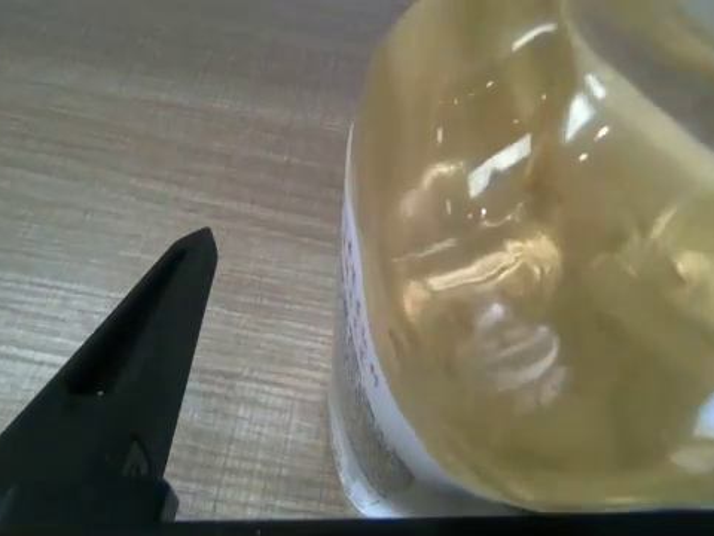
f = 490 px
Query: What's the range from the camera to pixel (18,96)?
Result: Roughly 21.5cm
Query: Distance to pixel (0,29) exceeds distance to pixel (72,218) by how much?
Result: Roughly 3.9cm
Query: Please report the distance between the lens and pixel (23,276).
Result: Roughly 17.9cm
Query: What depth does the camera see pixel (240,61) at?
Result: Roughly 24.0cm
